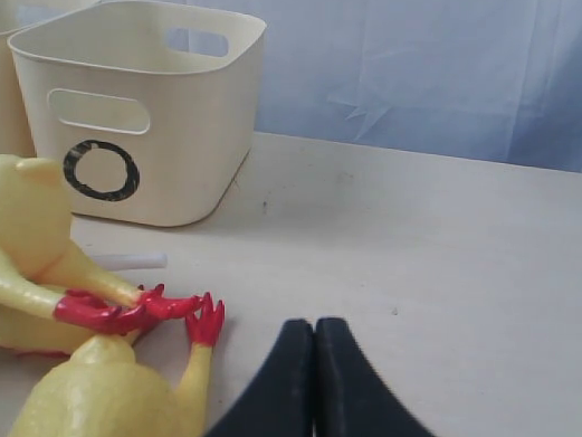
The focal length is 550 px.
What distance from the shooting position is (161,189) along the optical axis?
469 mm

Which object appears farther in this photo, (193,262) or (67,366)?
(193,262)

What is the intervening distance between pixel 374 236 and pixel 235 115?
173 mm

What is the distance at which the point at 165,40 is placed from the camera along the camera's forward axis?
0.656 m

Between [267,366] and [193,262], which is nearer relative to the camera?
[267,366]

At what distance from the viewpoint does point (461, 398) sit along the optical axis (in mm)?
358

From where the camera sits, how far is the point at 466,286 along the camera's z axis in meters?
0.460

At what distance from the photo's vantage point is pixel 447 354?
0.391 m

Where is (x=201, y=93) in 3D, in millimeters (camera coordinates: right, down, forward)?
(-69, -97, 431)

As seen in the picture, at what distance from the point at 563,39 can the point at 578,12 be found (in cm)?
3.5

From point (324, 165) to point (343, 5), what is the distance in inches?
9.42

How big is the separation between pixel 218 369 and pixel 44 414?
0.137 metres

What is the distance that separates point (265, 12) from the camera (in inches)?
29.54

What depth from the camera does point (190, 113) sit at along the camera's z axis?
1.424ft

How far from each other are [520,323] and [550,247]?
0.433ft

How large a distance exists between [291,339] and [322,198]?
1.536 ft

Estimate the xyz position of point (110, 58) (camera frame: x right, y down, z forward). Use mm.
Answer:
(-192, -170, 597)

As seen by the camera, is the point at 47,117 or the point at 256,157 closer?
the point at 47,117

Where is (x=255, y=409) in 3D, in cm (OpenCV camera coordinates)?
(-0.5, 2.8, 8.1)

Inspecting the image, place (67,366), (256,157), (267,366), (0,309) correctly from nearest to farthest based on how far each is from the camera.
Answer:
(267,366) < (67,366) < (0,309) < (256,157)

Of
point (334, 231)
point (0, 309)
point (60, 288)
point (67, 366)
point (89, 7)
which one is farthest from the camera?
point (89, 7)

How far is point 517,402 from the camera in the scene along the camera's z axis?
35.9 cm

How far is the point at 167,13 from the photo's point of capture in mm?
621
